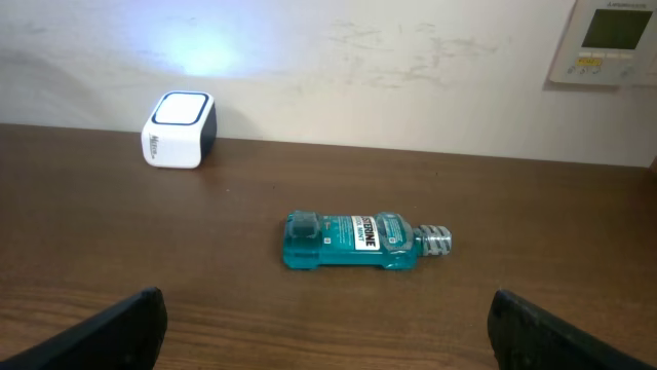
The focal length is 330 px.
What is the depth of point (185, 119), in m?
0.52
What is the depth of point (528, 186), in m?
0.52
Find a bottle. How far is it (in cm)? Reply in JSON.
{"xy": [377, 241], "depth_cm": 33.3}
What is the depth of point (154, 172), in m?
0.51
